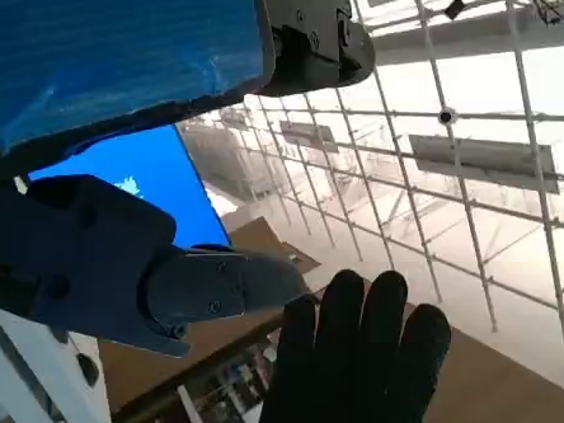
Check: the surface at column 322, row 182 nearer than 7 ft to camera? no
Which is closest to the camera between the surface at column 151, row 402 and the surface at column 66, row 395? the surface at column 66, row 395
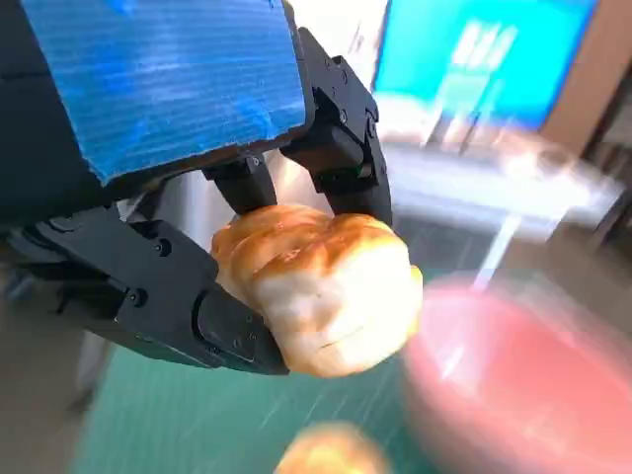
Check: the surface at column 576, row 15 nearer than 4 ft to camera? yes
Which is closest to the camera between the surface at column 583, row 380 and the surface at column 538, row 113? the surface at column 583, row 380
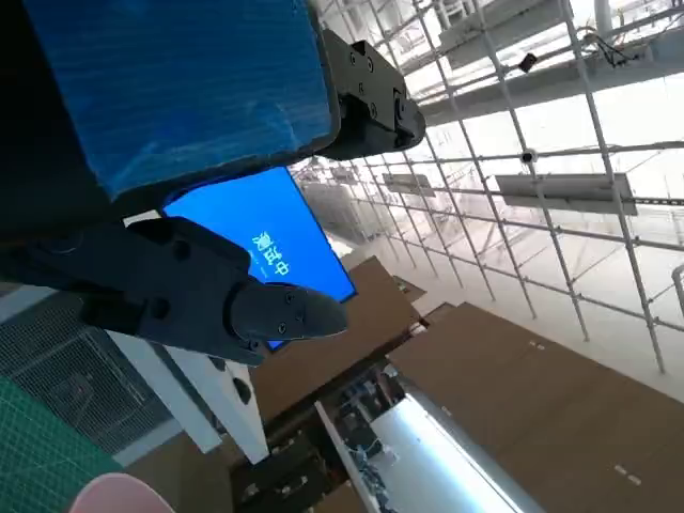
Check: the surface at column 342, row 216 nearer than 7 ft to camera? no
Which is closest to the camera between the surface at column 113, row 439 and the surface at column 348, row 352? the surface at column 113, row 439
